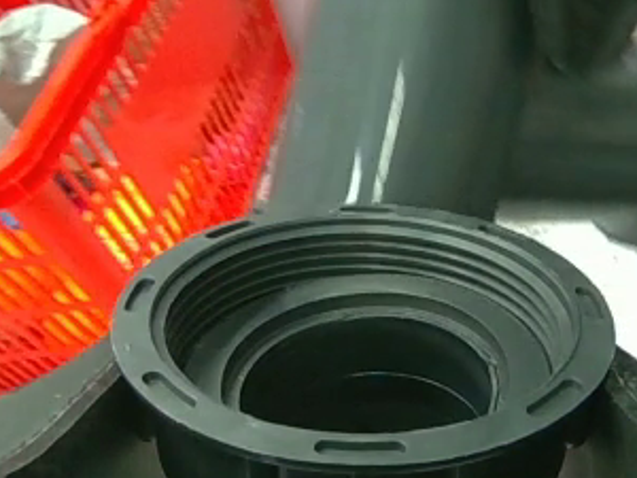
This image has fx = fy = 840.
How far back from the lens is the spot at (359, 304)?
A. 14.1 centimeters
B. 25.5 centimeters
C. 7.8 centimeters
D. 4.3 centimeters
A. 14.1 centimeters
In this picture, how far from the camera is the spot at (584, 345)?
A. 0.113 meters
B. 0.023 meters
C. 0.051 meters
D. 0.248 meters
A. 0.113 meters
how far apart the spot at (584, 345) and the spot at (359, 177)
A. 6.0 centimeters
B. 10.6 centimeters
A. 6.0 centimeters
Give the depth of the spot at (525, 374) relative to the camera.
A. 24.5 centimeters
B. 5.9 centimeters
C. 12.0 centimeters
C. 12.0 centimeters
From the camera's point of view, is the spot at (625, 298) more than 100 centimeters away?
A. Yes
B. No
B. No
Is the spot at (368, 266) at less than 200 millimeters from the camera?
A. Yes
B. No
A. Yes
